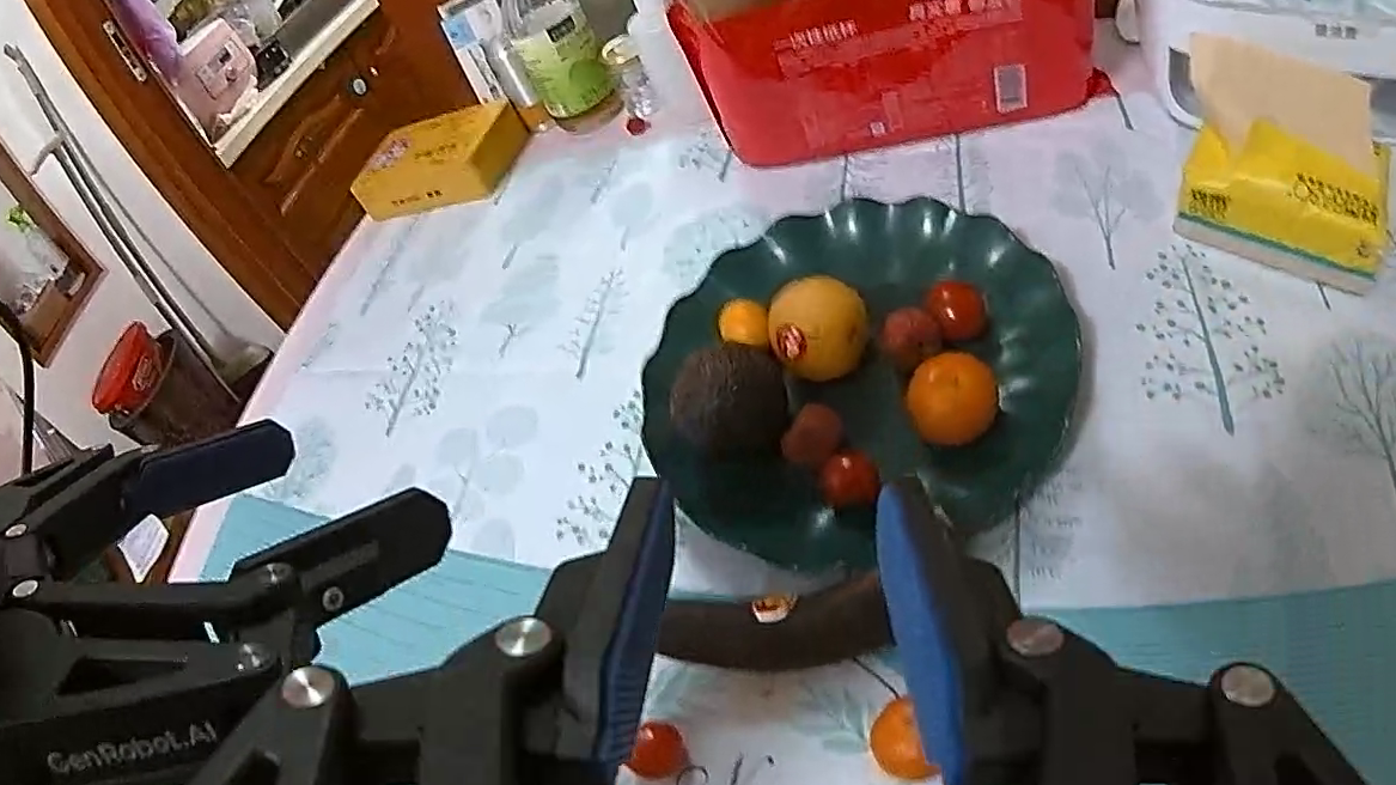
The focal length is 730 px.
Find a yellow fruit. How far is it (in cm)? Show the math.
Pixel: (821, 328)
Opposite edges: (818, 275), (818, 381)
Size in the image = 381 - 275 = 106 px
Actual size ≈ 5.5 cm
Distance from the camera = focal length * actual size / size in the image = 730 * 5.5 / 106 = 37.9 cm
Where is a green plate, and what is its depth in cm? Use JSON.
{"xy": [761, 506], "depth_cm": 35.9}
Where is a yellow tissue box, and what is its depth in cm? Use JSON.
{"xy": [443, 160], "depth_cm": 64.1}
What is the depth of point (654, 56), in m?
0.581
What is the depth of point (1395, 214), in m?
0.352
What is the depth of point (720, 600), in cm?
31.3
